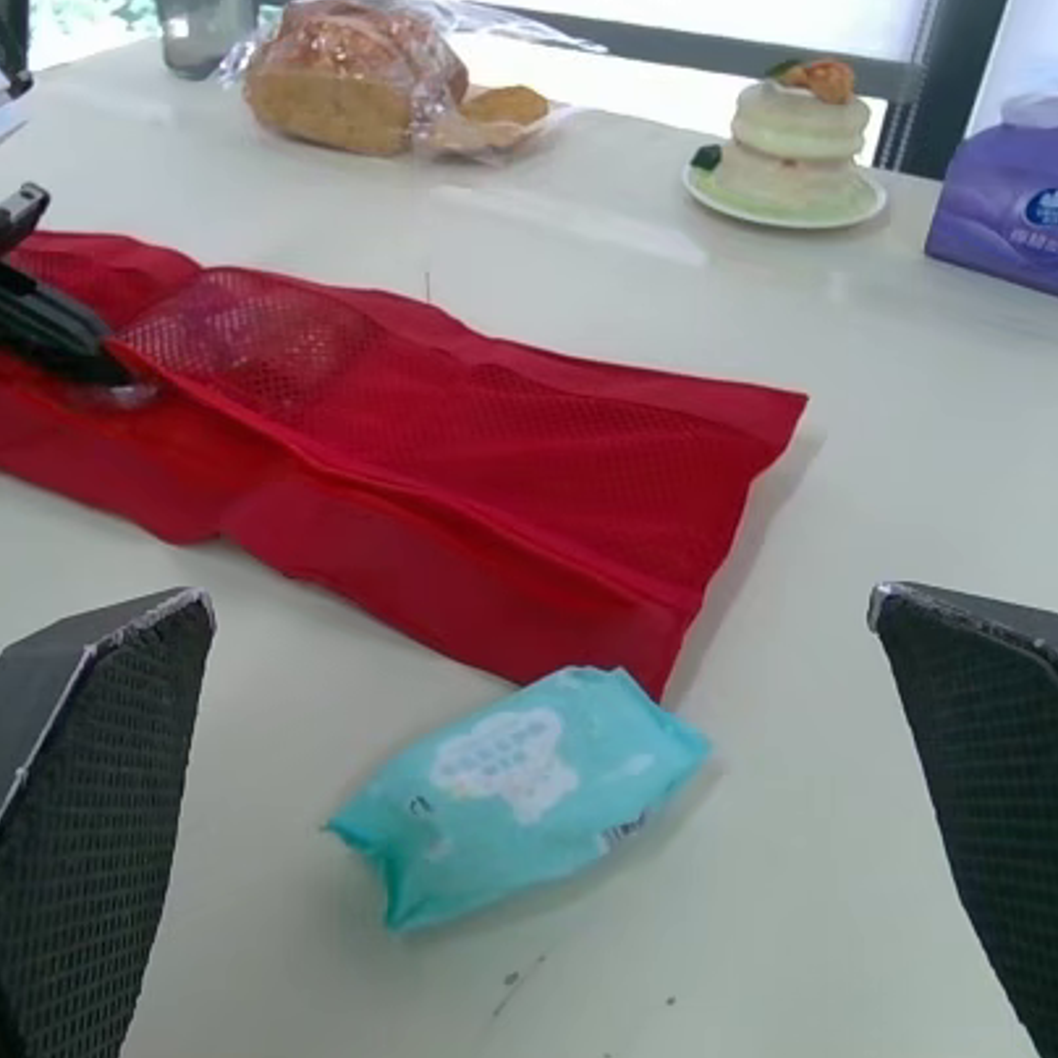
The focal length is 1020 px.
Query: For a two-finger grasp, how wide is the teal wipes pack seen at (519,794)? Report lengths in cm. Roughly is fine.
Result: 5 centimeters
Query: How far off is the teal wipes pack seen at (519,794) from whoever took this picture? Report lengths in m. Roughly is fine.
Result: 0.27 meters
